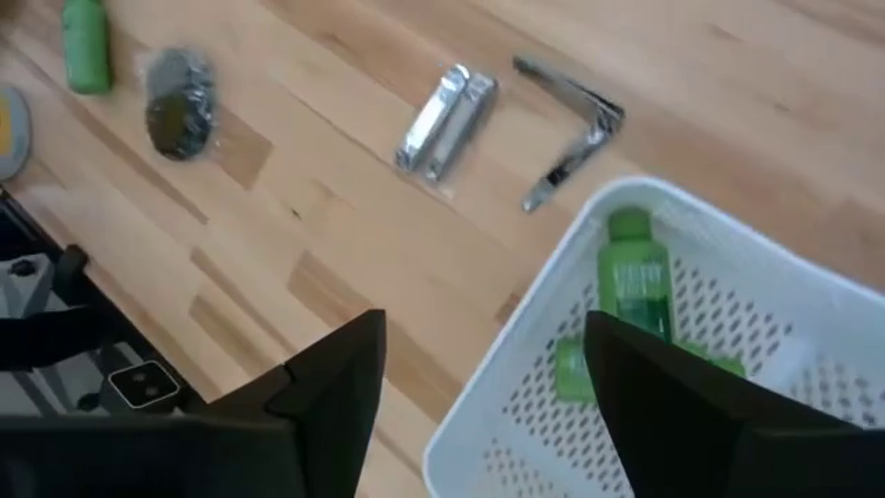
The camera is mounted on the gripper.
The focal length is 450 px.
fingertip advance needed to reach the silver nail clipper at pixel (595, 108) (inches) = 7.6
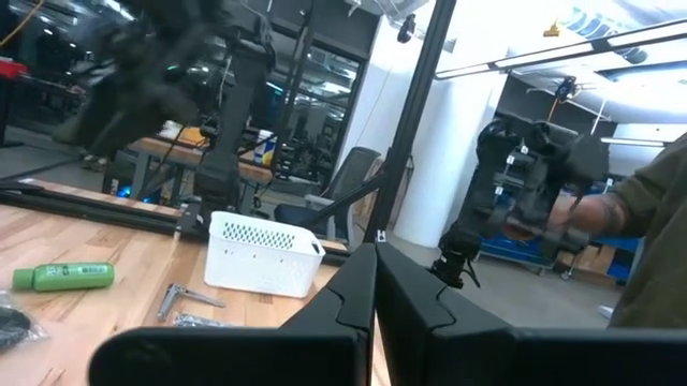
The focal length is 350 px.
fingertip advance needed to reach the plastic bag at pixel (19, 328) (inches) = 7.3
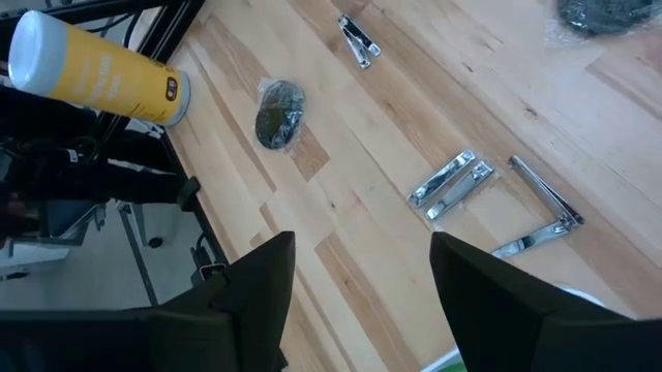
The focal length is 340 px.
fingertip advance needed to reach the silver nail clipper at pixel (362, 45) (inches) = 13.9
